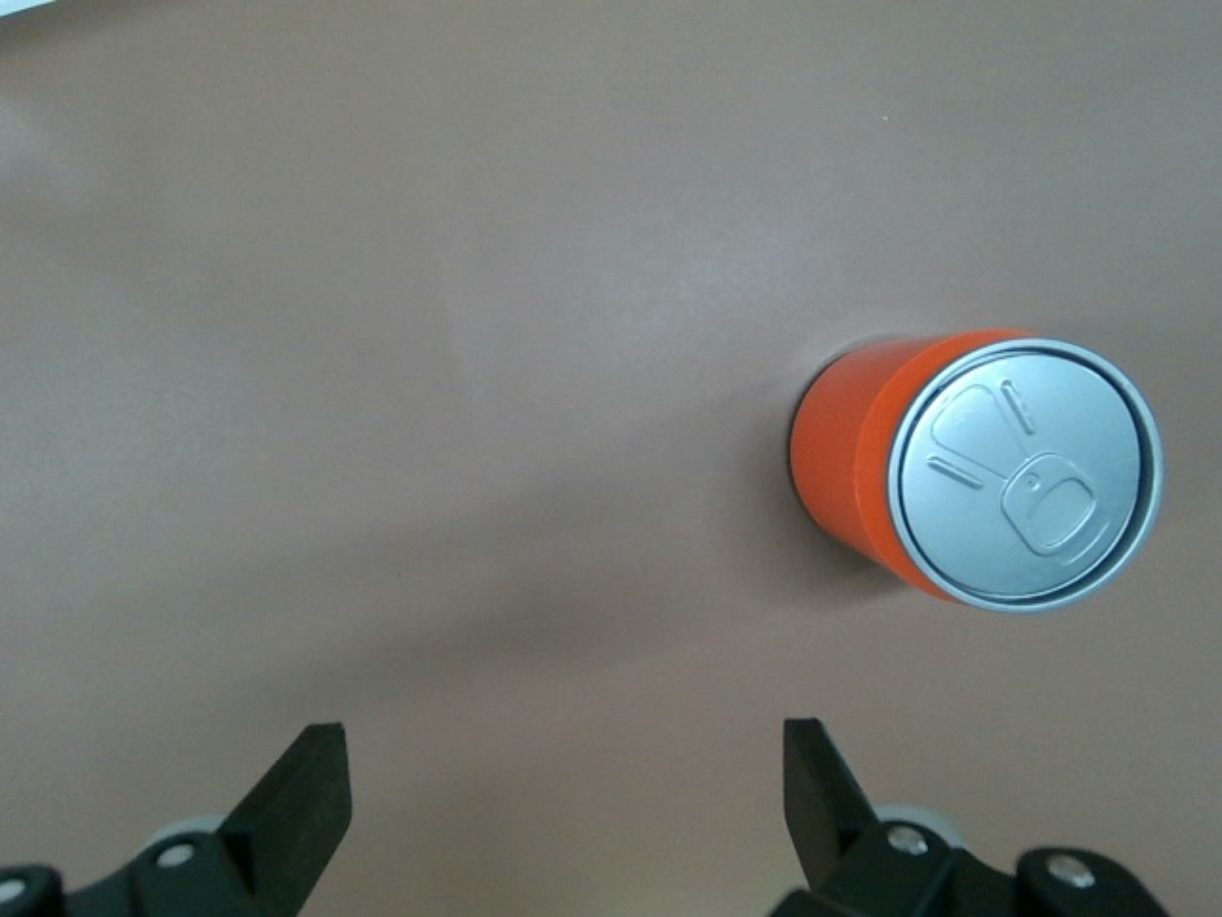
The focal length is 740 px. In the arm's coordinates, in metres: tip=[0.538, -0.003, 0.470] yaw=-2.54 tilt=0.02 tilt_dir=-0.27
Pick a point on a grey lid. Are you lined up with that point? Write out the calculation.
Grey lid: at (1024, 486)
Where the gripper would land: (605, 476)
Gap right in the picture ≈ 0.254 m
Gap up in the picture ≈ 0.013 m
Picture right, in the arm's axes = (cos(yaw), sin(yaw)) = (cos(-2.54), sin(-2.54)) = (-0.824, -0.566)
Picture up, in the arm's axes = (-sin(yaw), cos(yaw)) = (0.566, -0.824)
Move = gap right × picture right + gap up × picture up = 0.254 × (-0.824, -0.566) + 0.013 × (0.566, -0.824) = (-0.202, -0.154) m
Goal = tip + move = (0.538, -0.003) + (-0.202, -0.154) = (0.336, -0.157) m
Length of the move = √((-0.202)² + (-0.154)²) = 0.254 m
Lined up (within 0.02 m)? 0.254 ≥ 0.02, so no
